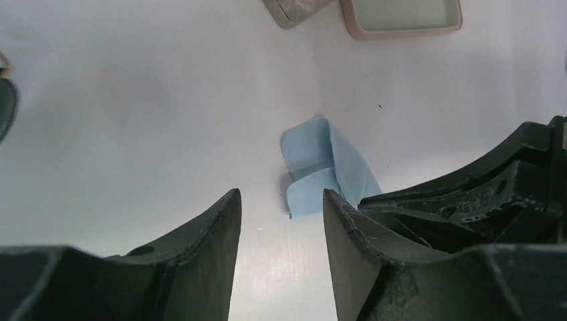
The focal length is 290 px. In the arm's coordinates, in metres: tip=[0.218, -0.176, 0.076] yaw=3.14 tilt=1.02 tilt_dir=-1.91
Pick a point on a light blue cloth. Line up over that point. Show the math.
Light blue cloth: pixel (327, 165)
Spot straight below the gripper: (238, 191)
Offset right in the picture ≈ 0.079 m
Offset up in the picture ≈ 0.020 m
Picture right, in the arm's axes = (cos(yaw), sin(yaw)) = (cos(3.14), sin(3.14)) = (-1.000, 0.002)
Picture up, in the arm's axes = (-sin(yaw), cos(yaw)) = (-0.002, -1.000)
Move = offset right × picture right + offset up × picture up = 0.079 × (-1.000, 0.002) + 0.020 × (-0.002, -1.000) = (-0.079, -0.020) m
Goal = tip + move = (0.218, -0.176) + (-0.079, -0.020) = (0.139, -0.196) m
Distance to move = √((-0.079)² + (-0.020)²) = 0.081 m
Lined up before the move (within 0.02 m)? 0.081 ≥ 0.02, so no
